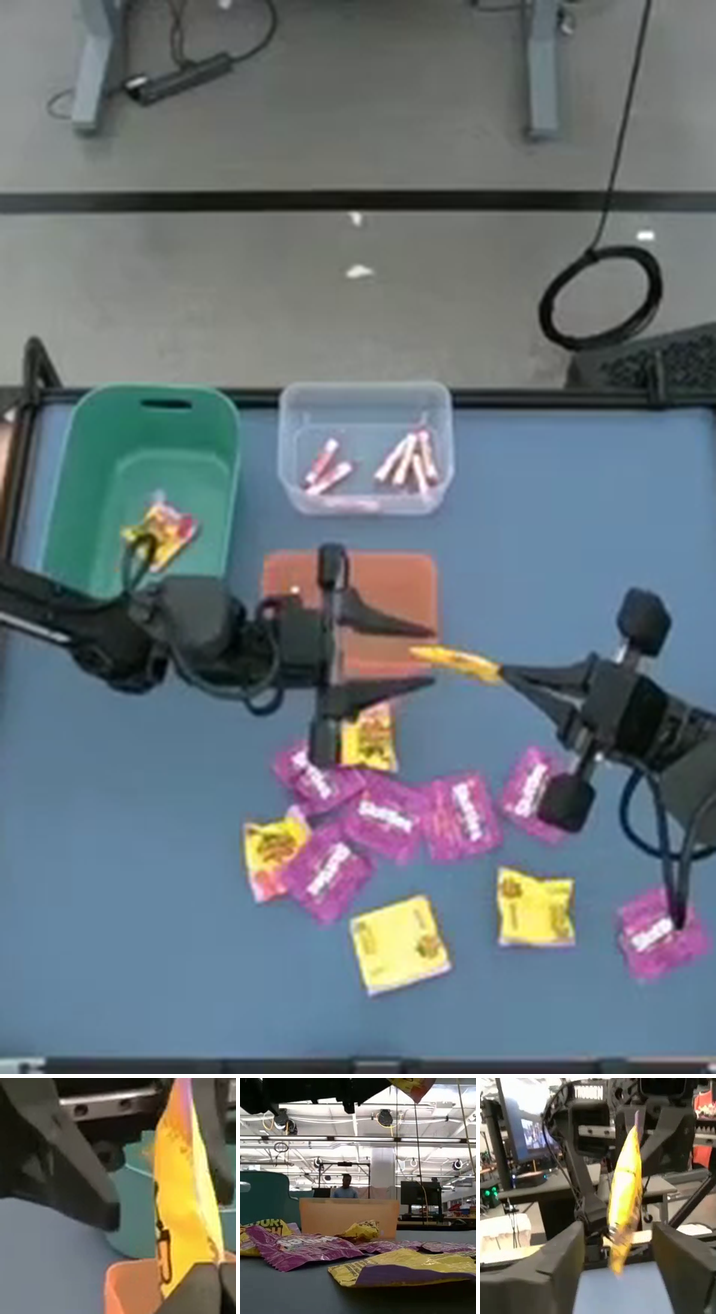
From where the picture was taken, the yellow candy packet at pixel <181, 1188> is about 0.13 meters away.
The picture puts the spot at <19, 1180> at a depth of 0.21 meters.
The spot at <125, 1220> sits 0.50 meters from the camera.
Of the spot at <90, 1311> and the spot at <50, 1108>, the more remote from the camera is the spot at <90, 1311>.
